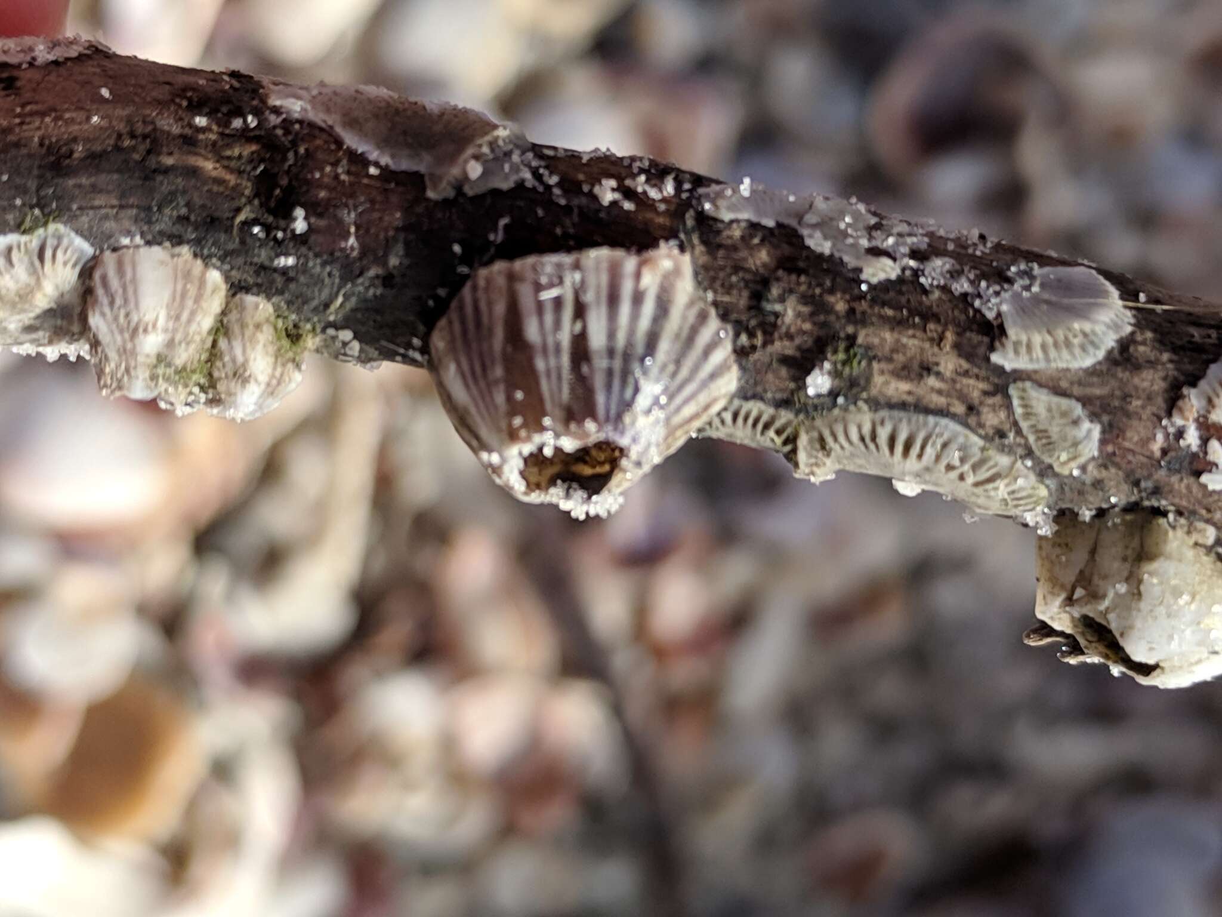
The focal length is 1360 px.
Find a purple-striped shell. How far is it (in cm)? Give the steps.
Pixel: (580, 369)
Edge pixels: (444, 401), (727, 338)
Span in pixels = √((727 − 444)² + (401 − 338)²) = 290 px
Physical span ≈ 1.3 cm
Distance from the camera = focal length × physical span ÷ span in pixels = 1360 × 1.3 ÷ 290 = 6.1 cm
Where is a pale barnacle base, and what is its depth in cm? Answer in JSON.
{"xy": [1055, 427], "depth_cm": 6.6}
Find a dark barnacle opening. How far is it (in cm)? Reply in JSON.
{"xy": [573, 467], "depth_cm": 6.3}
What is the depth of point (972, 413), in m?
0.067
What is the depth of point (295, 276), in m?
0.066
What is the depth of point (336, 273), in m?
0.066
